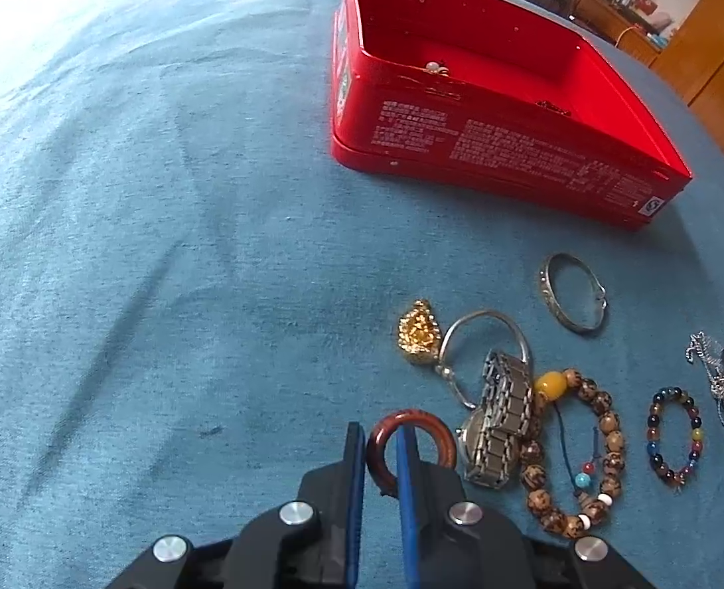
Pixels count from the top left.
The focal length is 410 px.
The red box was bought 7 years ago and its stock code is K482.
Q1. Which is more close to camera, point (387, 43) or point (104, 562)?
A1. point (104, 562)

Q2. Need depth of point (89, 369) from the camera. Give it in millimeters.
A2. 134 mm

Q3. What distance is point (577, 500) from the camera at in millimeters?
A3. 152 mm

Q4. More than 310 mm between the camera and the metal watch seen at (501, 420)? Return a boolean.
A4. false

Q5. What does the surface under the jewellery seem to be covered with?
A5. It seems to be covered with woven fabric.

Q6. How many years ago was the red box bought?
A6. 7 years ago

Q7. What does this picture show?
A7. A gripper reaches over a blue cloth with bracelets, a wristwatch and other trinkets laid out near an open red box.

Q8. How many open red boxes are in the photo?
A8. Just one.

